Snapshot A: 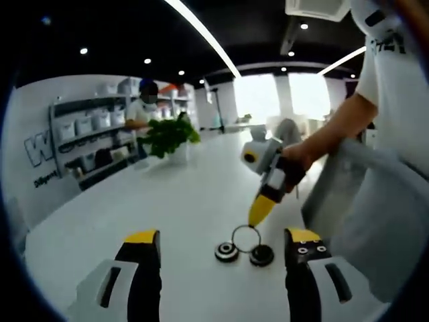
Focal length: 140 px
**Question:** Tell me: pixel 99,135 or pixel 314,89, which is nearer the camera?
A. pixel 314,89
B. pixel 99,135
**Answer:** B.

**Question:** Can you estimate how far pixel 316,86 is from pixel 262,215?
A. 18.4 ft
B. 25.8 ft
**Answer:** A.

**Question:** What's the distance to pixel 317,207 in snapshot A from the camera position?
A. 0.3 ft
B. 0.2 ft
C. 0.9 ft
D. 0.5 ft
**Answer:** C.

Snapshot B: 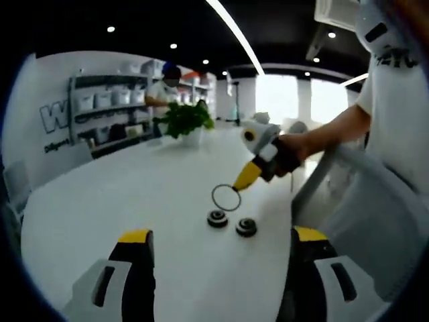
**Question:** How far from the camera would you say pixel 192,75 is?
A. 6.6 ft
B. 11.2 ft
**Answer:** B.

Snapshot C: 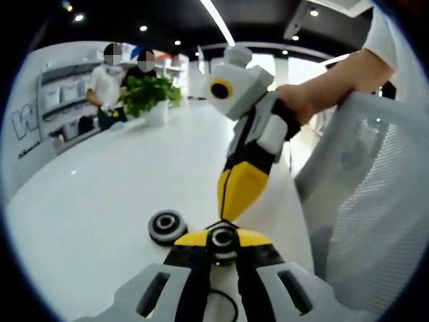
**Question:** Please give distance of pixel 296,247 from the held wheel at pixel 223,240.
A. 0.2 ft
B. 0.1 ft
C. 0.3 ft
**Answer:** C.

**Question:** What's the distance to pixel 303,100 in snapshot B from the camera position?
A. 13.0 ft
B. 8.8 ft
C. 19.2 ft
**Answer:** A.

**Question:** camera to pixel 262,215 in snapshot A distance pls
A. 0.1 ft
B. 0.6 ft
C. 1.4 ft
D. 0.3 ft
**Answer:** B.

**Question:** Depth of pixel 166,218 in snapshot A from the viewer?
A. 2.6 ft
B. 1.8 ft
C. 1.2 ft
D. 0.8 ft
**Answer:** C.

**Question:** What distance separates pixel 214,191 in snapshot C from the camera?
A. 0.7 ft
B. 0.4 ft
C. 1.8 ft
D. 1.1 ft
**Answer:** A.

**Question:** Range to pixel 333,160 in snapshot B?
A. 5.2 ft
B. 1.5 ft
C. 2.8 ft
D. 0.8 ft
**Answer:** D.

